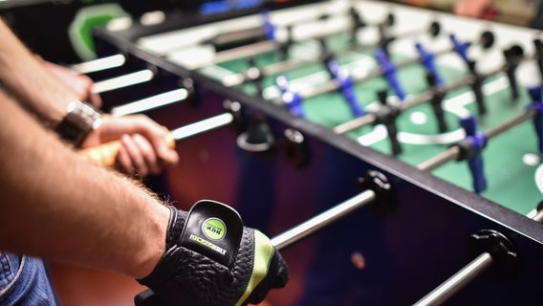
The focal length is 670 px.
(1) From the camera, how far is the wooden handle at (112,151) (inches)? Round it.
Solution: Approximately 38 in.
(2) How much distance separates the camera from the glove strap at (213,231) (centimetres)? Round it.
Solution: Approximately 76 cm.
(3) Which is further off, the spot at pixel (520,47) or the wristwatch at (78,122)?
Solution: The spot at pixel (520,47).
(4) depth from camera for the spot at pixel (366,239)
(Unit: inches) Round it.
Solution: Approximately 38 in.
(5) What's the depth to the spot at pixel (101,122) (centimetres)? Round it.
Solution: Approximately 106 cm.
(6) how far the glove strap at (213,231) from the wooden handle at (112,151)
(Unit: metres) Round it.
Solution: Approximately 0.28 m.
